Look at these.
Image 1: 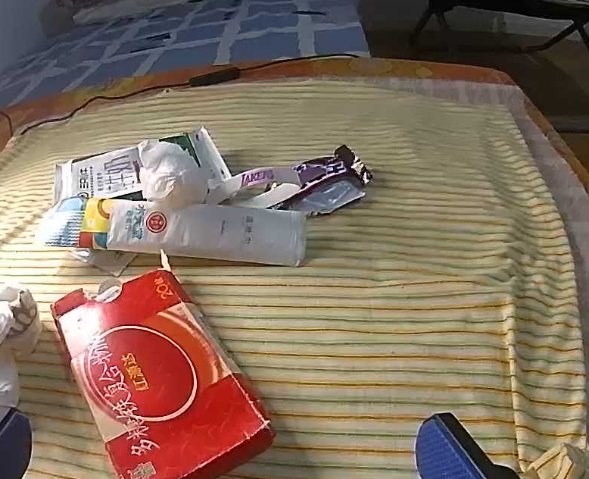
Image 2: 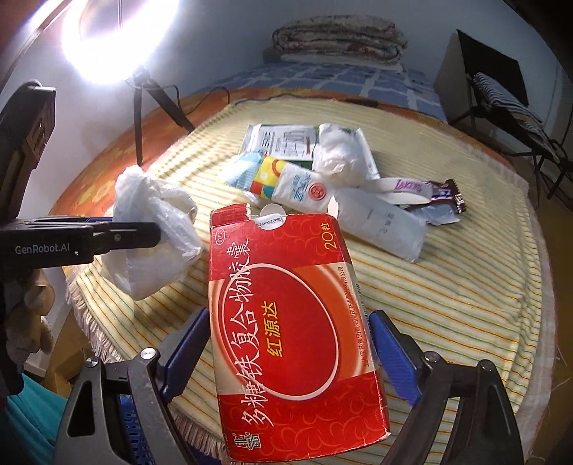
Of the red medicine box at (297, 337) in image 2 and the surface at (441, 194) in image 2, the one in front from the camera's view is the red medicine box at (297, 337) in image 2.
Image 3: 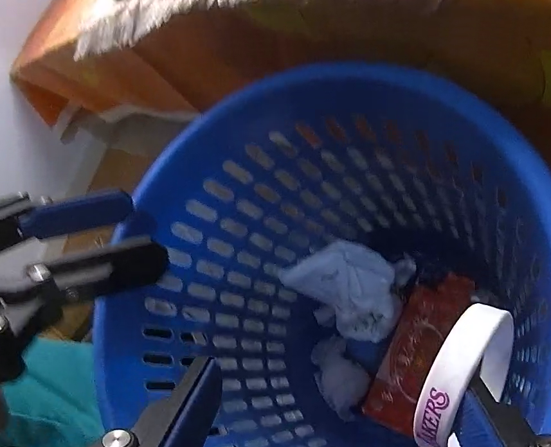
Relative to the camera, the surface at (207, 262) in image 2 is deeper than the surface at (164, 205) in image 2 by 4.3 centimeters.
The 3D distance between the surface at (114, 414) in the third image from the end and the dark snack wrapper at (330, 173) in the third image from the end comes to 24.0 centimeters.
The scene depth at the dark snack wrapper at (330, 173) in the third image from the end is 36.6 centimeters.
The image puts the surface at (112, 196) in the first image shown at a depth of 33.7 centimeters.
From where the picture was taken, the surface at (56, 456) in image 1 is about 21.6 centimeters away.
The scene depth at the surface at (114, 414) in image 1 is 21.5 centimeters.
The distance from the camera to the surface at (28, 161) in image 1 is 47.8 centimeters.
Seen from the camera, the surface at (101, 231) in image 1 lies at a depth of 31.4 centimeters.
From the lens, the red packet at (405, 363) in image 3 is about 33.1 centimeters away.
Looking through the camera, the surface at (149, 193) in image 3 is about 23.3 centimeters away.
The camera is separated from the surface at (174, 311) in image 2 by 16.4 centimeters.
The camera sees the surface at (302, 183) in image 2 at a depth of 18.1 centimeters.
